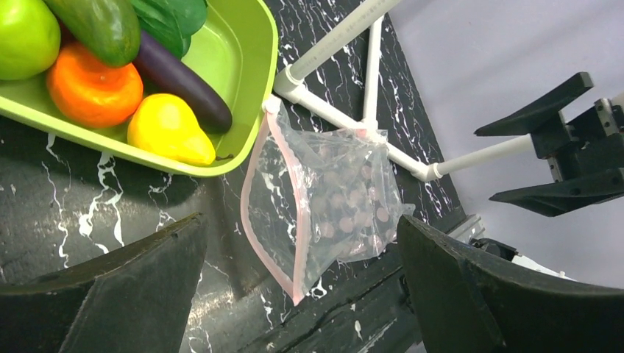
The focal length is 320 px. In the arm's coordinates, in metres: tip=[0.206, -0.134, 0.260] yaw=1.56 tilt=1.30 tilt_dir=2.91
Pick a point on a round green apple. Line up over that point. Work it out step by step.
Round green apple: pixel (29, 23)
Going straight down, the gripper lands at: (153, 259)
Error right in the picture ≈ -0.137 m
Error up in the picture ≈ 0.154 m
Picture right, in the arm's axes = (cos(yaw), sin(yaw)) = (cos(1.56), sin(1.56)) = (0.011, 1.000)
Picture up, in the arm's axes = (-sin(yaw), cos(yaw)) = (-1.000, 0.011)
Move = error right × picture right + error up × picture up = -0.137 × (0.011, 1.000) + 0.154 × (-1.000, 0.011) = (-0.156, -0.135) m
Goal = tip + move = (0.206, -0.134) + (-0.156, -0.135) = (0.050, -0.269) m
Length of the move = √((-0.156)² + (-0.135)²) = 0.206 m
Lined up to begin with (within 0.02 m)? 0.206 ≥ 0.02, so no
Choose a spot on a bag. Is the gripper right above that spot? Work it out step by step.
Bag: pixel (352, 215)
Going straight down, the gripper lands at: (153, 259)
Error right in the picture ≈ 0.263 m
Error up in the picture ≈ 0.081 m
Picture right, in the arm's axes = (cos(yaw), sin(yaw)) = (cos(1.56), sin(1.56)) = (0.011, 1.000)
Picture up, in the arm's axes = (-sin(yaw), cos(yaw)) = (-1.000, 0.011)
Move = error right × picture right + error up × picture up = 0.263 × (0.011, 1.000) + 0.081 × (-1.000, 0.011) = (-0.078, 0.264) m
Goal = tip + move = (0.206, -0.134) + (-0.078, 0.264) = (0.128, 0.130) m
Length of the move = √((-0.078)² + 0.264²) = 0.275 m
Lined up (within 0.02 m)? 0.275 ≥ 0.02, so no
